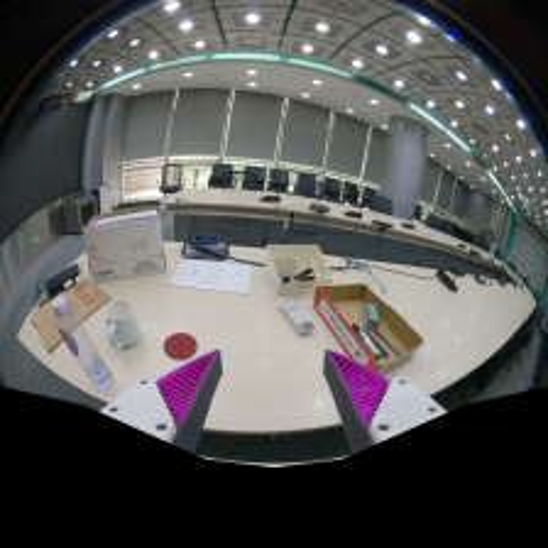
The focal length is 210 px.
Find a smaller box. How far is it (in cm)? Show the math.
Pixel: (282, 260)
Endpoints: (267, 270), (329, 270)
Apparent size = 329 − 267 = 62 px
Physical size ≈ 23.8 cm
Depth = focal length × physical size / apparent size = 210 × 23.8 / 62 = 80.6 cm
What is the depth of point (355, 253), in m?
2.277
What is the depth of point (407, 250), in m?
2.420
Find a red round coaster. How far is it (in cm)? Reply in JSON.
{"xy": [179, 346], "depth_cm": 47.9}
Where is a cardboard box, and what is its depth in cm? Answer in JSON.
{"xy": [346, 302], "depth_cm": 76.0}
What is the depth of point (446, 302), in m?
0.872
